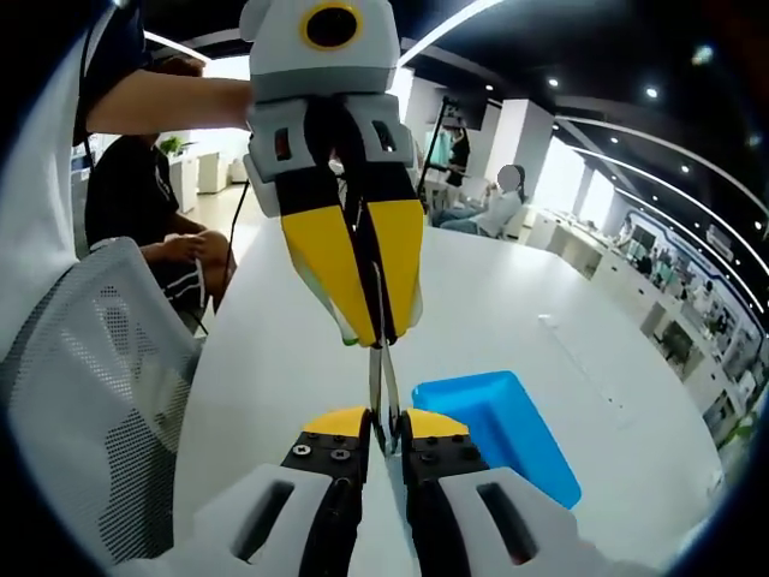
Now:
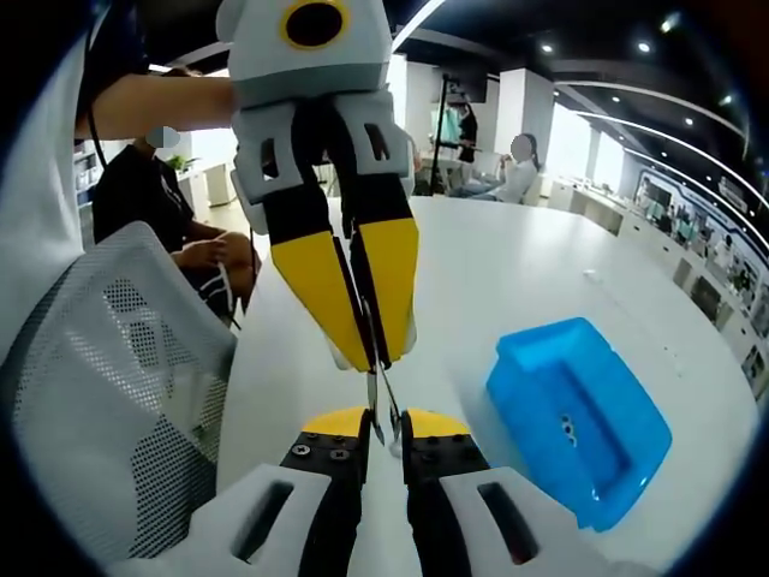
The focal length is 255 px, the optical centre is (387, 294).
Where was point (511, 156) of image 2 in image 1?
[497, 186]
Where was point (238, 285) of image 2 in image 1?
[211, 283]
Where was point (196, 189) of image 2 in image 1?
[187, 175]
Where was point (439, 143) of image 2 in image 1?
[428, 164]
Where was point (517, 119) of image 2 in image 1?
[511, 148]
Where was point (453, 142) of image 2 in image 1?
[442, 165]
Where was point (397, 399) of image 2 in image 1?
hidden
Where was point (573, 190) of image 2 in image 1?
[556, 225]
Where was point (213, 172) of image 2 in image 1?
[206, 159]
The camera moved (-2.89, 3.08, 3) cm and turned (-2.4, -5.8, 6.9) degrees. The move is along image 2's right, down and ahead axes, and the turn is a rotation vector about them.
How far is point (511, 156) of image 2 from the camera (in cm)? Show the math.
In image 1: (497, 186)
Lens distortion: too large to triangulate
Depth by eye ≈ 173.8 cm
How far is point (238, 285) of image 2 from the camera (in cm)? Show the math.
In image 1: (211, 283)
Lens distortion: too large to triangulate
Depth by eye ≈ 72.9 cm
